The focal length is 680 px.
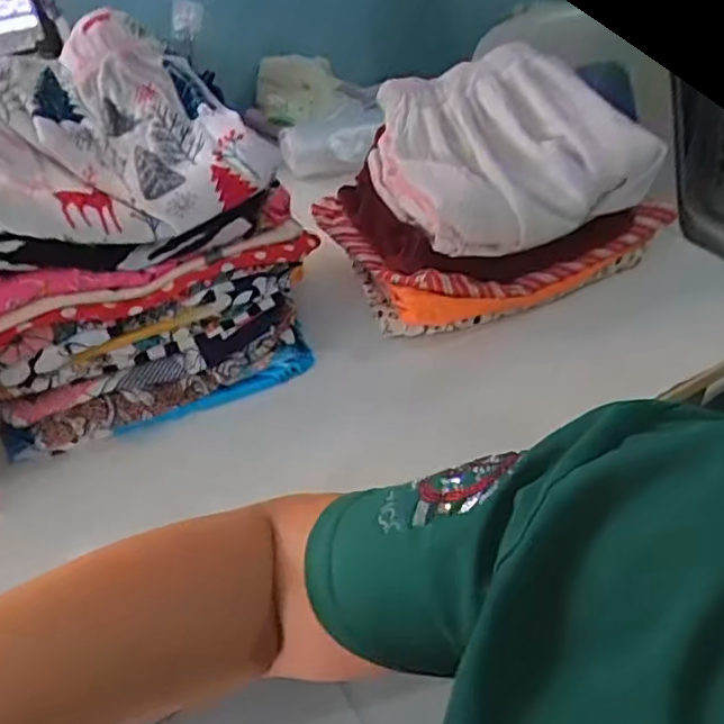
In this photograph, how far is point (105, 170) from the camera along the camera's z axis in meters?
0.49

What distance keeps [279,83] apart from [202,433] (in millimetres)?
602

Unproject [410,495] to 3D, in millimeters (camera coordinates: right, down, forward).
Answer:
(24, 65, 331)

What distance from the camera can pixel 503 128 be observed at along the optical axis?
60.9 centimetres

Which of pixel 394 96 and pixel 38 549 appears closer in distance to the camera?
pixel 38 549

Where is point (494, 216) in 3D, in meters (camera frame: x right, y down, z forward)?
(0.109, -0.120, 0.565)

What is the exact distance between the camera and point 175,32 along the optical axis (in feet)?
2.75

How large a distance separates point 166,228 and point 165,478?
0.20 m

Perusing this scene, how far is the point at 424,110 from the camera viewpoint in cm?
63.4

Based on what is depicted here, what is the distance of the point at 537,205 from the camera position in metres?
0.57

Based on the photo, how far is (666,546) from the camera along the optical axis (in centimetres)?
23.3

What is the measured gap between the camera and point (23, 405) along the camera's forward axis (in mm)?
506

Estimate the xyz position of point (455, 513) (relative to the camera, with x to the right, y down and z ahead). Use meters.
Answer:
(0.041, 0.066, 0.300)

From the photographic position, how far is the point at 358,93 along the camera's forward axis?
0.99 m

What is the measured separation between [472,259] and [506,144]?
0.11m

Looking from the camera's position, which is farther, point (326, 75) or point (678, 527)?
point (326, 75)

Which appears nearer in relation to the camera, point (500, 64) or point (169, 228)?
point (169, 228)

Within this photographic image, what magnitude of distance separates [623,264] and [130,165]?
444 mm

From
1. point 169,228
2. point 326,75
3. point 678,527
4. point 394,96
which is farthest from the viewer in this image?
point 326,75

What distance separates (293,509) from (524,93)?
0.44 m

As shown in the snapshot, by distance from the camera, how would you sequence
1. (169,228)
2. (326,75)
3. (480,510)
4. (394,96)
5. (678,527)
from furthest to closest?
(326,75), (394,96), (169,228), (480,510), (678,527)

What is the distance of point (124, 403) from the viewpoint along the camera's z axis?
0.52 meters

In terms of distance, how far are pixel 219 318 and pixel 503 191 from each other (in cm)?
25.4
